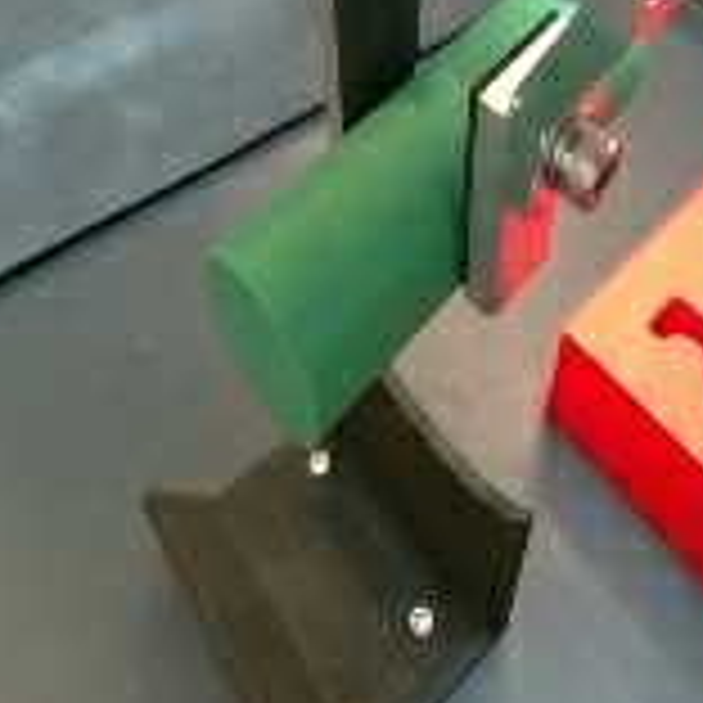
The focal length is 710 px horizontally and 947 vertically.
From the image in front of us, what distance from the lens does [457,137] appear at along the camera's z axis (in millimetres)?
142

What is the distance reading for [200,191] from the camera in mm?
454

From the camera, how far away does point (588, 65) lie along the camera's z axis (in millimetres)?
109

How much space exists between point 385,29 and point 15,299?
0.328 metres

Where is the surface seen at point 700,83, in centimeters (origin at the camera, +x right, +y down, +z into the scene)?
(26.1, -15.1, 50.3)

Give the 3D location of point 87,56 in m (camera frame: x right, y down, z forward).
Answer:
(-0.158, -0.134, 0.431)

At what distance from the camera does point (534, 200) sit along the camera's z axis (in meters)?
0.125

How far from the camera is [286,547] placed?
0.322 metres

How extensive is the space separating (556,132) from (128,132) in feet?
1.218

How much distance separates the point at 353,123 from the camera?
15.6 centimetres

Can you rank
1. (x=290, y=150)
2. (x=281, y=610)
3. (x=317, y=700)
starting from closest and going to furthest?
(x=317, y=700) → (x=281, y=610) → (x=290, y=150)

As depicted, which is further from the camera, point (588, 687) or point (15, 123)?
point (15, 123)

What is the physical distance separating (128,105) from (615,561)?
1.116 feet

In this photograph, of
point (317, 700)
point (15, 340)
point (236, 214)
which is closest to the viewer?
point (317, 700)

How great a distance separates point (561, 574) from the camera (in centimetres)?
31.8

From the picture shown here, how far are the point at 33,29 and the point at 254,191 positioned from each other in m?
0.144

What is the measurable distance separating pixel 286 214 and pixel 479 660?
21.5cm

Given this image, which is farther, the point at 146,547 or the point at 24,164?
the point at 24,164

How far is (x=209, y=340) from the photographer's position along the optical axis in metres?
0.393

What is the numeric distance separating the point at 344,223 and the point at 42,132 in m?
0.348

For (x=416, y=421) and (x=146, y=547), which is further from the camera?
(x=146, y=547)

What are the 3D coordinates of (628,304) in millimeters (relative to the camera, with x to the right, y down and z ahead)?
(134, -17, 331)

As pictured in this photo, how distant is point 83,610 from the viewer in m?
0.318
